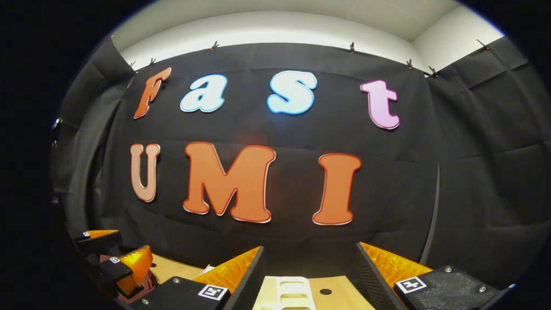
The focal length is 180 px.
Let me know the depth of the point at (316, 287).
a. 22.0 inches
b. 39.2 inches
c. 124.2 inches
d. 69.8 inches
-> a
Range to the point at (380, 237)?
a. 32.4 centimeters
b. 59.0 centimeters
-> b
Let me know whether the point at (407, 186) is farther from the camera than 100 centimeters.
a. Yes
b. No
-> b
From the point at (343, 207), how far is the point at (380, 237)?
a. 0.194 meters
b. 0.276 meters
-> b
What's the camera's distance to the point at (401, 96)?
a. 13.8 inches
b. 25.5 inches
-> b
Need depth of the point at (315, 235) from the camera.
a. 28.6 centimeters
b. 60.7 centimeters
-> b
